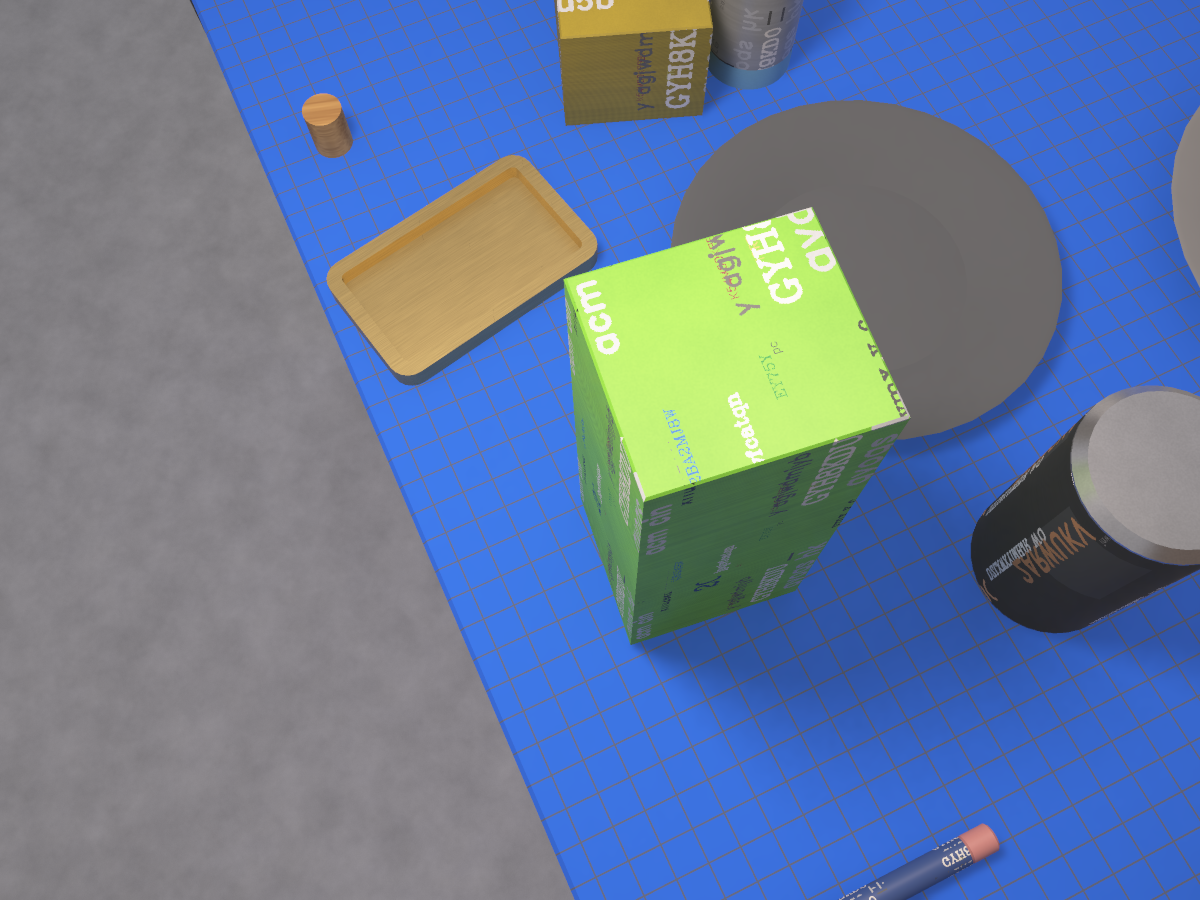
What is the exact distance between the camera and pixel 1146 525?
0.37 meters

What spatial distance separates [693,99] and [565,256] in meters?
0.11

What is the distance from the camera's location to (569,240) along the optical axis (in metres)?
0.55

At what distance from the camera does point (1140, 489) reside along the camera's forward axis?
371 mm

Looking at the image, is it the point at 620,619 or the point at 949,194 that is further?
the point at 949,194

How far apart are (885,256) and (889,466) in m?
0.11

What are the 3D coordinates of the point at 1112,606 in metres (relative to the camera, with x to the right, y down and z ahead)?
(0.199, 0.061, 0.424)

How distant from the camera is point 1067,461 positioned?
0.38 meters

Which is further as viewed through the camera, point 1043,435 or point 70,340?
point 70,340

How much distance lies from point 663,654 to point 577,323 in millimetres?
207

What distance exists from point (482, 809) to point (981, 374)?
98.0 cm

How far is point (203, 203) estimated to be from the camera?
5.303ft

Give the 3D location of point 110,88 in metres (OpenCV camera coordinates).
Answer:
(-0.760, -0.561, 1.693)

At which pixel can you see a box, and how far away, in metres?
(722, 417), 0.297 metres

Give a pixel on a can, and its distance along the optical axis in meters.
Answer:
(1097, 515), 0.371 meters

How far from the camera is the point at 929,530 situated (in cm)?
49.3

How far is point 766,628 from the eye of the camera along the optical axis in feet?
1.57

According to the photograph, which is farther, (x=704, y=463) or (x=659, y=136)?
(x=659, y=136)

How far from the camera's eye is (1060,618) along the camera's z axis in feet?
1.47
